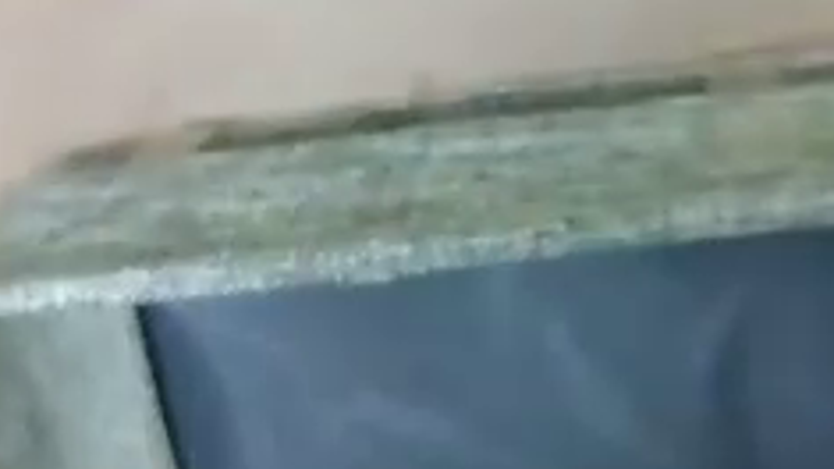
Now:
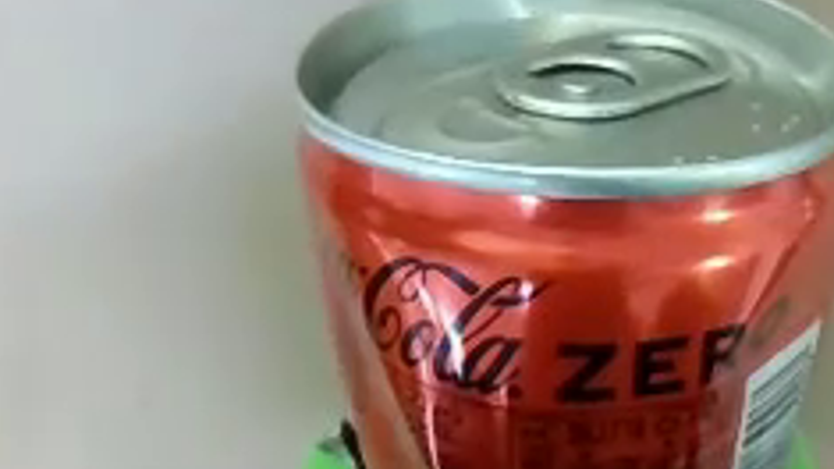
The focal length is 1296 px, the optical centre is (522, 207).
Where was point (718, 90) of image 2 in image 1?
out of view
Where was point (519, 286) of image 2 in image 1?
out of view
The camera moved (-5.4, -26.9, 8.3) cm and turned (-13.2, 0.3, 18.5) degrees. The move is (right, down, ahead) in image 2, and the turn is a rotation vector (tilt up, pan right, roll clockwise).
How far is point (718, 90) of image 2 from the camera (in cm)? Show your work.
In image 1: out of view, so can't triangulate
Depth ≈ 11.7 cm
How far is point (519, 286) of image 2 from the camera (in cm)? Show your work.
In image 1: out of view, so can't triangulate
Depth ≈ 10.3 cm
